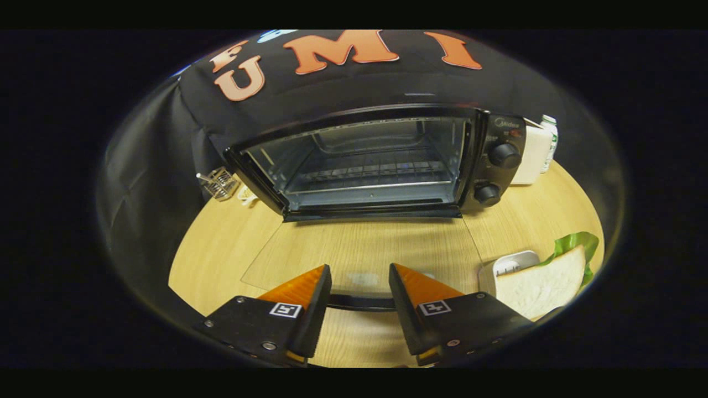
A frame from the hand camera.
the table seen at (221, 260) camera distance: 300 millimetres
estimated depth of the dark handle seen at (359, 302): 158 millimetres
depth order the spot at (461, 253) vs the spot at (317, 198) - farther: The spot at (317, 198)
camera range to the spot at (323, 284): 116 millimetres
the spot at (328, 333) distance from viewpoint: 170 millimetres
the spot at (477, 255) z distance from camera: 195 millimetres
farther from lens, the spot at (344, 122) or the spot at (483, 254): The spot at (483, 254)
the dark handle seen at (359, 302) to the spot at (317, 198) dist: 207 millimetres
